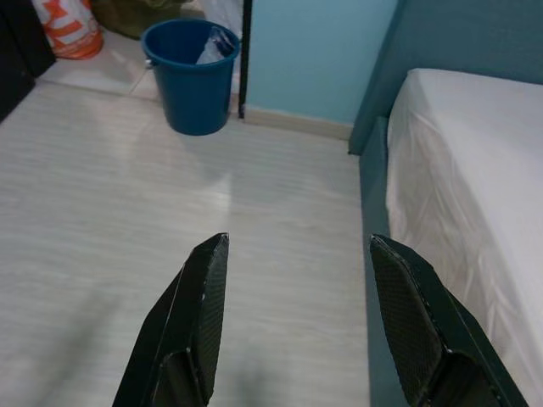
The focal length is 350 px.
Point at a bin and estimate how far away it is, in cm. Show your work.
Position in the image: (195, 91)
Endpoints: (157, 86), (232, 64)
Apparent span = √((232 - 157)² + (86 - 64)²) = 78 px
Actual span ≈ 24.5 cm
Distance from the camera = focal length × actual span / apparent span = 350 × 24.5 / 78 = 109.9 cm
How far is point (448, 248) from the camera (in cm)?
57.9
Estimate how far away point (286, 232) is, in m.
0.995
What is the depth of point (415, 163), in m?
0.772
